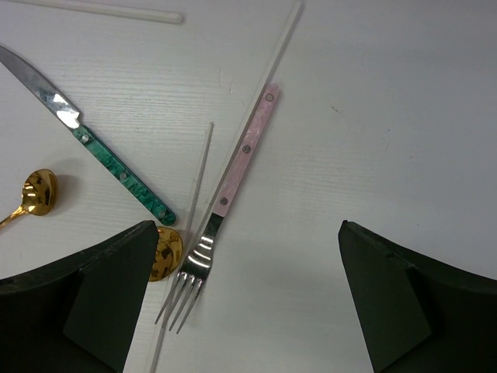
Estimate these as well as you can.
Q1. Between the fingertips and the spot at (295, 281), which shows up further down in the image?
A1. The spot at (295, 281).

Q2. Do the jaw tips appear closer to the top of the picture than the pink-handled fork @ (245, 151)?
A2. No.

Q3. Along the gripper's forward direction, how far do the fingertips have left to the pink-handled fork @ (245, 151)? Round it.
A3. 10 centimeters.

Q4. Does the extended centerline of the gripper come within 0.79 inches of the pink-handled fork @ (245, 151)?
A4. No.

